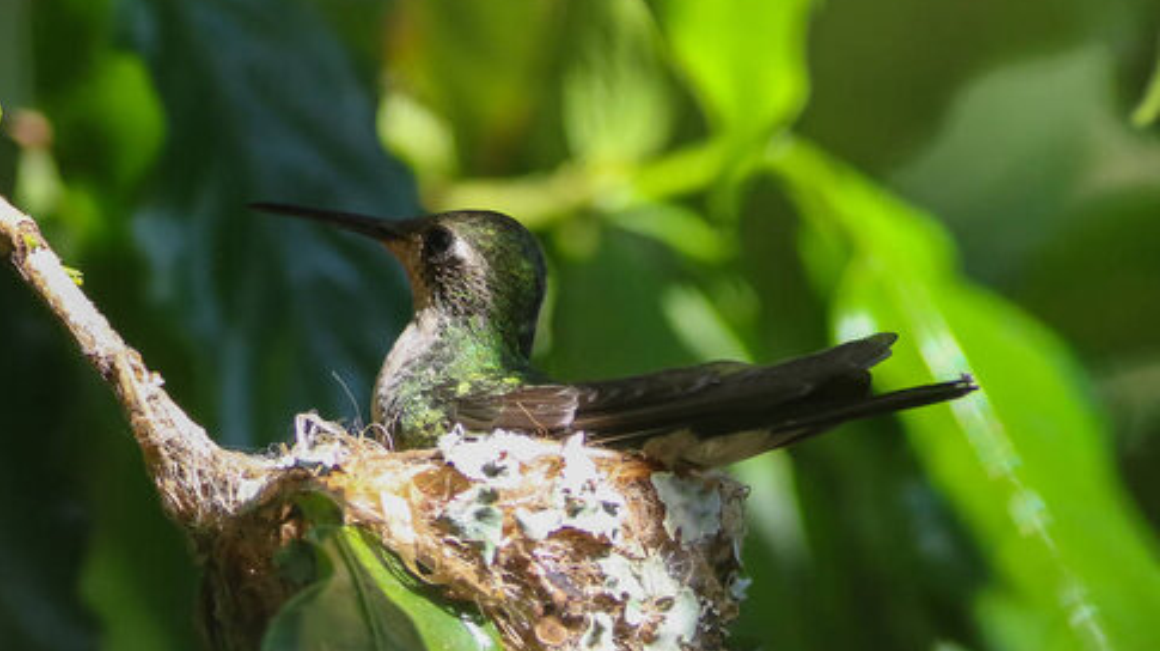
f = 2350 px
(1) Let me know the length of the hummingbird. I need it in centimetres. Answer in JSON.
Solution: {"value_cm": 9.5}
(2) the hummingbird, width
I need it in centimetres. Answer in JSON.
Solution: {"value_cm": 2.5}
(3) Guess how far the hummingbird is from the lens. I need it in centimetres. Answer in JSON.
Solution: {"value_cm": 28.1}
